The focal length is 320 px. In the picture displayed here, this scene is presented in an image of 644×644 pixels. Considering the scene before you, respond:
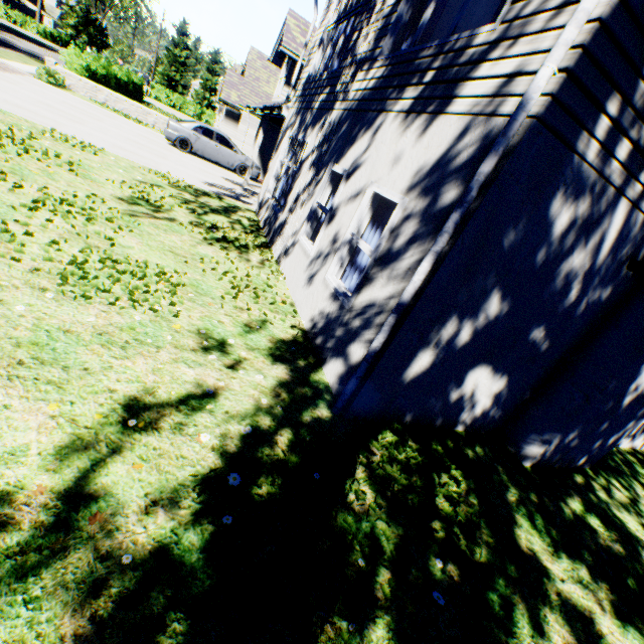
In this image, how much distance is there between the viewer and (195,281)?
5371 mm

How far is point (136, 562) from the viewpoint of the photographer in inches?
78.2

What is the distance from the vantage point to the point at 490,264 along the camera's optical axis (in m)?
3.34

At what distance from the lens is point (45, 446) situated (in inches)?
91.0

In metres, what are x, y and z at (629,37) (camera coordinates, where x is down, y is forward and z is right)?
(-2.20, 2.49, 2.38)

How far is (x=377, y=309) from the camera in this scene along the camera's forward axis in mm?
3918

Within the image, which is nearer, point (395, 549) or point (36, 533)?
point (36, 533)

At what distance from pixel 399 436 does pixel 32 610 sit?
352 cm

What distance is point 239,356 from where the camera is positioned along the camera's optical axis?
13.7ft

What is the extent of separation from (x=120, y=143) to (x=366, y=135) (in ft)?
35.5

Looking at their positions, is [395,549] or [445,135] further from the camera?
[445,135]

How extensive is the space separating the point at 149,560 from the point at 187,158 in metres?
16.9

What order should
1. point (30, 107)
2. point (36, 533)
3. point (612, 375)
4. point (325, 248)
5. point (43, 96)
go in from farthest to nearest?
point (43, 96), point (30, 107), point (325, 248), point (612, 375), point (36, 533)

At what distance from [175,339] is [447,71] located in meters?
4.52

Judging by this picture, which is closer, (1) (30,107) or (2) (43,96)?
(1) (30,107)

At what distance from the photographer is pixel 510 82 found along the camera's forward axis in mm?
2932

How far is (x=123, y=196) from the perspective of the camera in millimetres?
7246

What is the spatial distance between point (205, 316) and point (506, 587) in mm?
4527

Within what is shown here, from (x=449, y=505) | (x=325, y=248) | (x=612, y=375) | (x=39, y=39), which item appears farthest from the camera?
(x=39, y=39)

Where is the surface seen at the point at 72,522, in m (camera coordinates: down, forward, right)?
(1.26, 2.02, -1.56)

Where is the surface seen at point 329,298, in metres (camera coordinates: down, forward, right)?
(-0.37, 5.10, 0.12)

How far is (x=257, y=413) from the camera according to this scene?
347 centimetres

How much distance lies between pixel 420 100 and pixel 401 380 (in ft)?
11.8
